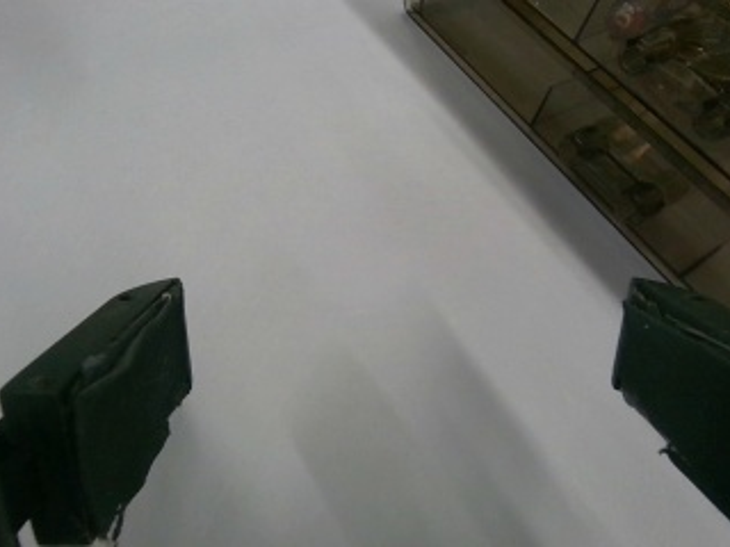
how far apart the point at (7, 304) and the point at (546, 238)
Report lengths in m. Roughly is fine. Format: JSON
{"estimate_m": 0.16}
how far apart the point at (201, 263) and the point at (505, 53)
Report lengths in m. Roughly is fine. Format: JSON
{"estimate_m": 0.13}
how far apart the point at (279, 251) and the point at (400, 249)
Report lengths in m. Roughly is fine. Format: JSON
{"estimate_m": 0.04}
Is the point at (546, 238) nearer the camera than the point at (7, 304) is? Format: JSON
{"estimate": false}
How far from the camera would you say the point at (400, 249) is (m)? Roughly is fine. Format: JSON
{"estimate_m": 0.16}
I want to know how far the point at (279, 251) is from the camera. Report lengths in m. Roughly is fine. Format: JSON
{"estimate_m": 0.15}
